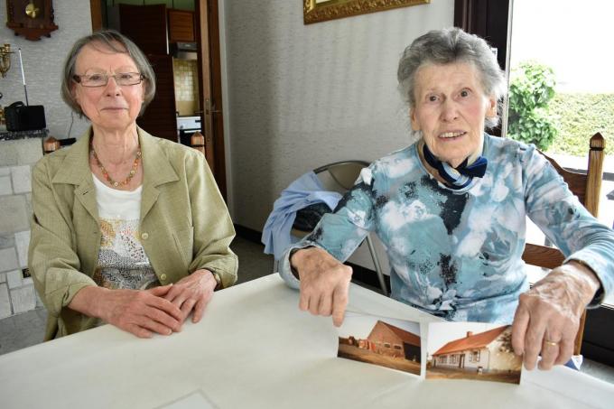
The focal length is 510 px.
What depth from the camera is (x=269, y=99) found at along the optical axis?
4.07 meters

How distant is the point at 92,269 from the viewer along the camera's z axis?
1.46 meters

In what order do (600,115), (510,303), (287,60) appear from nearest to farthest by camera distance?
1. (510,303)
2. (600,115)
3. (287,60)

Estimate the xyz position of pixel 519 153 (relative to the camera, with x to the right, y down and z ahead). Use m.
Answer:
(0.53, -0.13, 1.26)

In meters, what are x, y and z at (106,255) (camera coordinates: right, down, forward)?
(-0.59, 0.15, 1.48)

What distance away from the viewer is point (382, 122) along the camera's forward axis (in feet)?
10.2

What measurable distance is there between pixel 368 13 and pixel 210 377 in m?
2.67

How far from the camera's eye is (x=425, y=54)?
1.27 m

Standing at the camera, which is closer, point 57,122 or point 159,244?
point 159,244

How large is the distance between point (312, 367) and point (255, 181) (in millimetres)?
3547

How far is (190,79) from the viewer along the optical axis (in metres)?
8.48

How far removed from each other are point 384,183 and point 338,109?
218 centimetres

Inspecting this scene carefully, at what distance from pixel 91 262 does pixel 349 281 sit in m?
0.83

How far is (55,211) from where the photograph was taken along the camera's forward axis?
4.65 ft

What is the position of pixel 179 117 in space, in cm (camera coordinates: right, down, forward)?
(-197, -134, 784)

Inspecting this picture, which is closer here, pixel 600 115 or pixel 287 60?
pixel 600 115

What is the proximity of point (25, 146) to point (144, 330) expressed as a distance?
2462 mm

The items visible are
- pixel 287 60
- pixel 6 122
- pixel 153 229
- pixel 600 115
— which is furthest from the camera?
pixel 287 60

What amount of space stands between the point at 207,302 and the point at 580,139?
2.03m

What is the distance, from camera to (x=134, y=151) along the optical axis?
1.59 m

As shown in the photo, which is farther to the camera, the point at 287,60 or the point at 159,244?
the point at 287,60

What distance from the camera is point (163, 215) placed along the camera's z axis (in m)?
1.50

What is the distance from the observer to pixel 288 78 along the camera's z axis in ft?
12.6
